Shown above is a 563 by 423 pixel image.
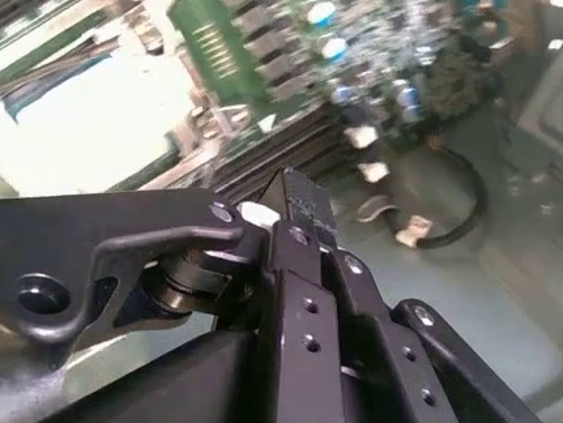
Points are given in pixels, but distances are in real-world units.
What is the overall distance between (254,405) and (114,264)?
0.036 m

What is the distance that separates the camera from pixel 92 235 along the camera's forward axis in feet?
0.274

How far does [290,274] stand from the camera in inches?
3.99

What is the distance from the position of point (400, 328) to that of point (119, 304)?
0.055 meters

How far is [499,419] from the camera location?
0.316 ft

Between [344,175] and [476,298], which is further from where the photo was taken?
[344,175]

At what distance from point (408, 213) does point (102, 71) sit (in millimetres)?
136

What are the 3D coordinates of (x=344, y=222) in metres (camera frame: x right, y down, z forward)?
(0.029, 0.005, 0.243)

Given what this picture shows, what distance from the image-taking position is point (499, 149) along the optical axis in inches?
8.85

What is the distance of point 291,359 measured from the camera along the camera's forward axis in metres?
0.077

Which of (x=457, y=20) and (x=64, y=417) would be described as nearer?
(x=64, y=417)

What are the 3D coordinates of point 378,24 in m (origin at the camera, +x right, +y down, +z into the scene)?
(0.039, -0.075, 0.208)

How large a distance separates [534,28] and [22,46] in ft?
0.611

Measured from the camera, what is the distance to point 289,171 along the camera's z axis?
163mm

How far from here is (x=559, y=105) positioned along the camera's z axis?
0.182 m

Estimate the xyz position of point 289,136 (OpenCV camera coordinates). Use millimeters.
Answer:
(3, -32, 221)

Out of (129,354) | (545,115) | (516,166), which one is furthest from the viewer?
(129,354)

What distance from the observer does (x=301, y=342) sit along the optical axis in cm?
8.3

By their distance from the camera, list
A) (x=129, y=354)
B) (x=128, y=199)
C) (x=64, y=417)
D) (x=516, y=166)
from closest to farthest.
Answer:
(x=64, y=417) < (x=128, y=199) < (x=516, y=166) < (x=129, y=354)

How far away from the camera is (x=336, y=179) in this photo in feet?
0.794

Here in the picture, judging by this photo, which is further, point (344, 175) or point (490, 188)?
point (344, 175)

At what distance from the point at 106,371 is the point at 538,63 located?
230 mm

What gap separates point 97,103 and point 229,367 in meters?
0.132
